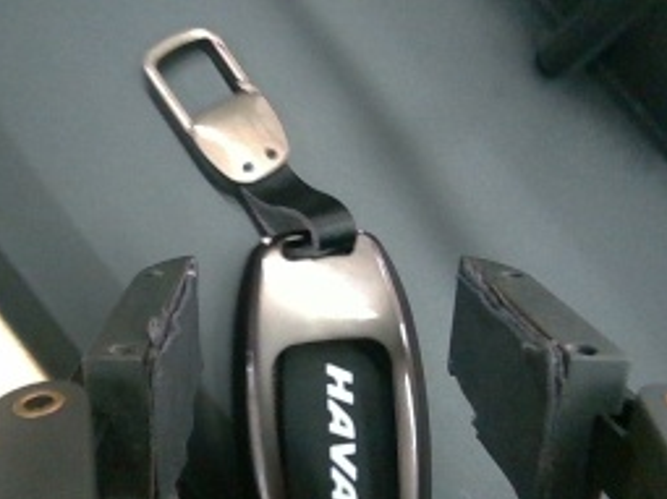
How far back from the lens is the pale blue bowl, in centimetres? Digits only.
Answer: Pale blue bowl not found
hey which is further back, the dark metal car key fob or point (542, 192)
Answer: point (542, 192)
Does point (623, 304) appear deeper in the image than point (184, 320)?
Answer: Yes
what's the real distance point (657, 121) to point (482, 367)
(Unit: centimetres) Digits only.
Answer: 10.6
